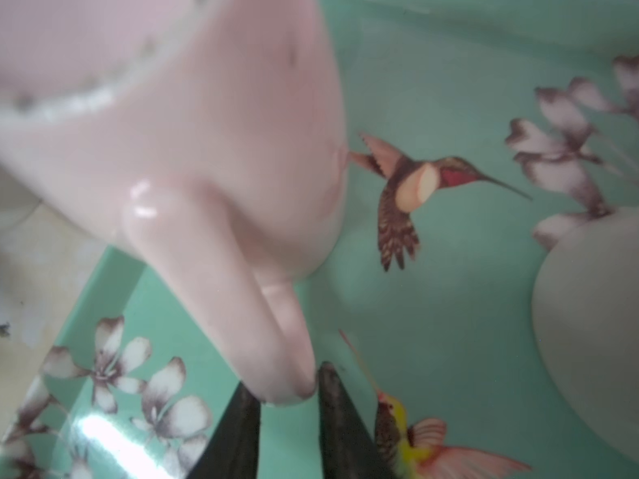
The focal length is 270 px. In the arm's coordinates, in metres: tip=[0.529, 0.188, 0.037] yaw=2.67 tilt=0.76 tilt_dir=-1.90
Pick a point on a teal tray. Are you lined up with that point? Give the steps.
Teal tray: at (446, 60)
Where the gripper would land if lowered vertically: (284, 379)
Offset right in the picture ≈ 0.081 m
Offset up in the picture ≈ 0.134 m
Picture right, in the arm's axes = (cos(yaw), sin(yaw)) = (cos(2.67), sin(2.67)) = (-0.891, 0.454)
Picture up, in the arm's axes = (-sin(yaw), cos(yaw)) = (-0.454, -0.891)
Move = offset right × picture right + offset up × picture up = 0.081 × (-0.891, 0.454) + 0.134 × (-0.454, -0.891) = (-0.133, -0.083) m
Target = tip + move = (0.529, 0.188) + (-0.133, -0.083) = (0.396, 0.105) m
Length of the move = √((-0.133)² + (-0.083)²) = 0.157 m
Lined up (within 0.02 m)? 0.157 ≥ 0.02, so no
